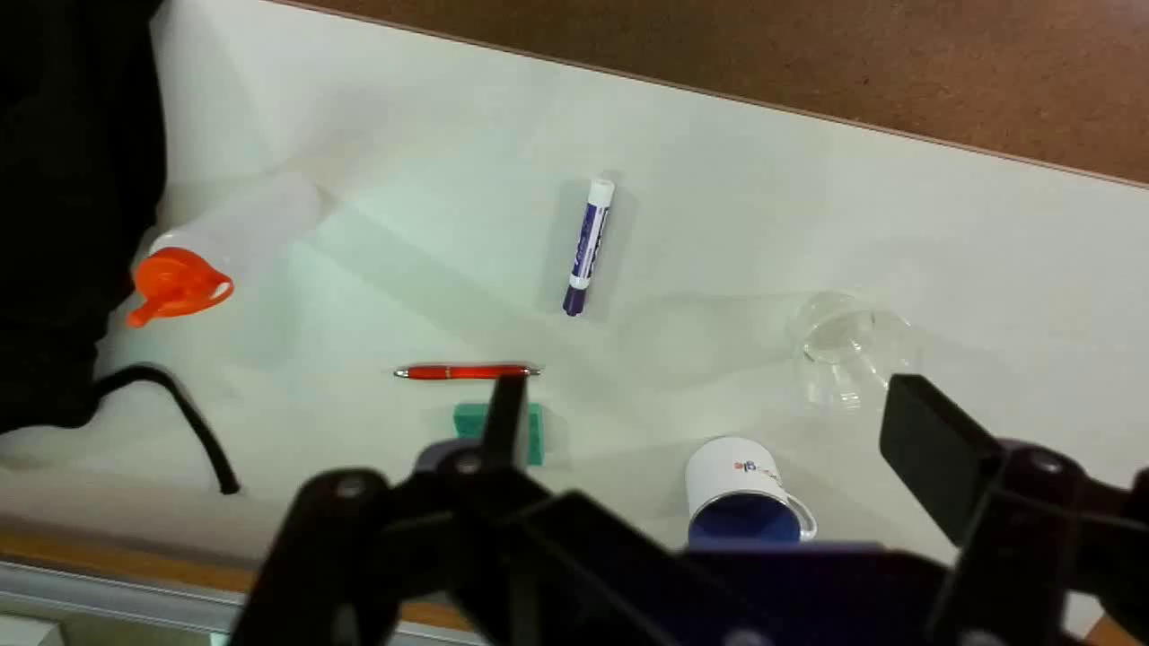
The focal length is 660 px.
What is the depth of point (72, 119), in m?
0.483
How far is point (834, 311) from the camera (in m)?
0.574
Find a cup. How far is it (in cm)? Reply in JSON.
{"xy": [743, 508], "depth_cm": 58.3}
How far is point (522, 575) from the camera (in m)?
0.094
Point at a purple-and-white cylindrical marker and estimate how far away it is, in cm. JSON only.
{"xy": [600, 196], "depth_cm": 51.5}
